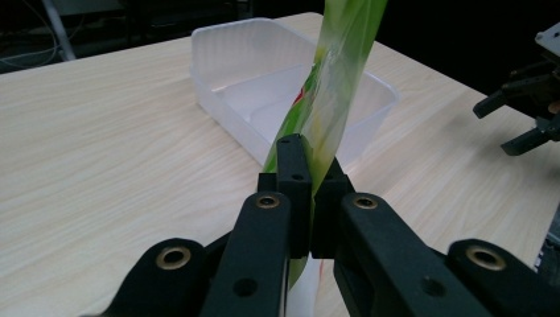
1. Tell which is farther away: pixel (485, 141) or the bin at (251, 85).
Pixel (485, 141), I'd say.
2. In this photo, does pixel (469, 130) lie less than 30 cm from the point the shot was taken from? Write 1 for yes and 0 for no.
0
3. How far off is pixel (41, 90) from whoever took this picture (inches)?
Around 14.8 in.
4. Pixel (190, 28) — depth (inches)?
45.7 in, roughly.
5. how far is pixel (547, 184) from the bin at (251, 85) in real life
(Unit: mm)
Best guess: 411 mm.
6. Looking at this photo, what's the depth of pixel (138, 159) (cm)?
Depth: 31.5 cm.
